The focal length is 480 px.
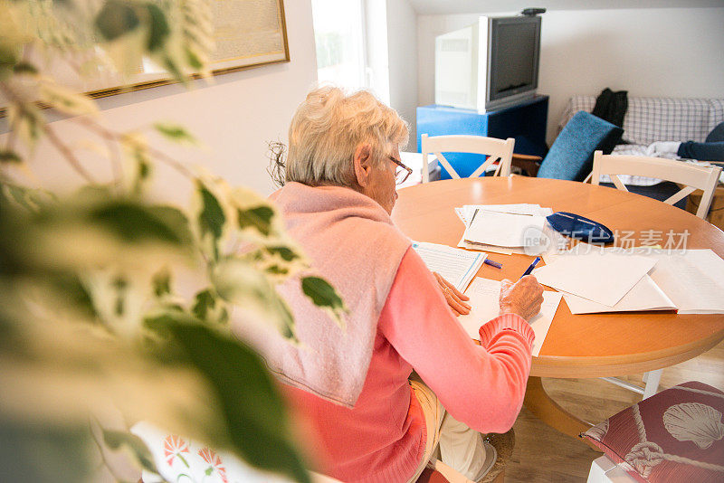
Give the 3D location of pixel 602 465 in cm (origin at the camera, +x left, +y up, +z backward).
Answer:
(-55, -52, -111)

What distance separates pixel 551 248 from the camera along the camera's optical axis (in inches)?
55.5

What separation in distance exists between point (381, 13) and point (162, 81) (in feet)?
8.62

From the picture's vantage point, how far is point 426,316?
797mm

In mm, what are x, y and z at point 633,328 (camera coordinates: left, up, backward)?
(-599, -193, -1064)

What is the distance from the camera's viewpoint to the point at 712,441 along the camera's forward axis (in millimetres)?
1070

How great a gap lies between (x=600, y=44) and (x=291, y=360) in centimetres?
418

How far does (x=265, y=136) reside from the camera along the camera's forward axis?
7.38 ft

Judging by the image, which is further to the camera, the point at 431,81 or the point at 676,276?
the point at 431,81

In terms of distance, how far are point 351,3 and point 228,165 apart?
2.29m

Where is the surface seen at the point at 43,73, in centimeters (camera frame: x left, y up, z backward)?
(15, 8, -22)

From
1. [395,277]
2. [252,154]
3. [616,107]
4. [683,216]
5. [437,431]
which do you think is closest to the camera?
[395,277]

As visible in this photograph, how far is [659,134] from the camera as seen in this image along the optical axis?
145 inches

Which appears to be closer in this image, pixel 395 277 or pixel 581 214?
pixel 395 277

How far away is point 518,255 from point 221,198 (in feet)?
4.20

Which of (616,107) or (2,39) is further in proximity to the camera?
(616,107)

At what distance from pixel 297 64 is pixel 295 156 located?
1.62 metres

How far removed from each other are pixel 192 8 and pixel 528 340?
35.8 inches

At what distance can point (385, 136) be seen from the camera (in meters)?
1.00

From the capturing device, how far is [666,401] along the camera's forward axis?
1193 millimetres

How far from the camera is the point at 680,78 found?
12.5ft

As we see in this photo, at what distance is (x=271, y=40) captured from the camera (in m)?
2.19

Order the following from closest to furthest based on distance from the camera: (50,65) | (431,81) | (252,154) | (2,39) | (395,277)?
(2,39), (50,65), (395,277), (252,154), (431,81)
